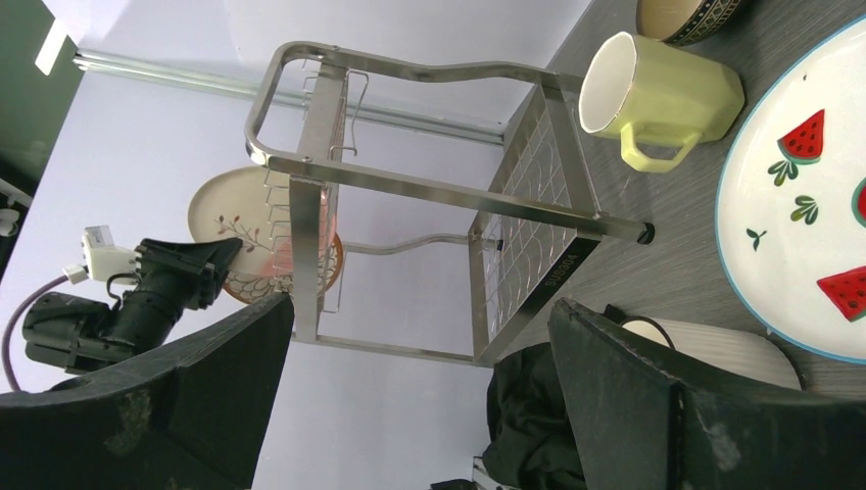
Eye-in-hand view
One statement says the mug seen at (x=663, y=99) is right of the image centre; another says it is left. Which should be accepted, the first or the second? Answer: the first
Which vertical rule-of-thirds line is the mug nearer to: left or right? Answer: right
